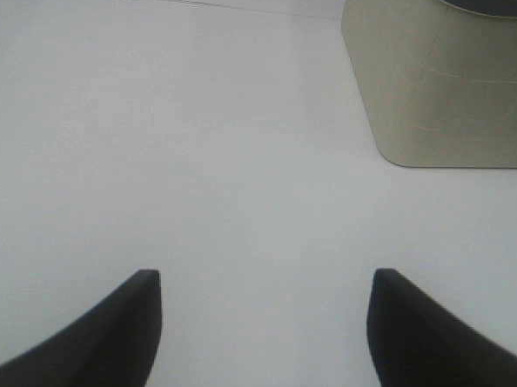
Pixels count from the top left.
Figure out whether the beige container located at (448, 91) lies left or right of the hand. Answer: Right.
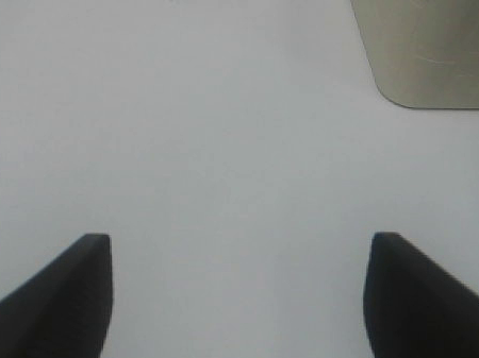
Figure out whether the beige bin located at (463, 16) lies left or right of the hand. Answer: Right.
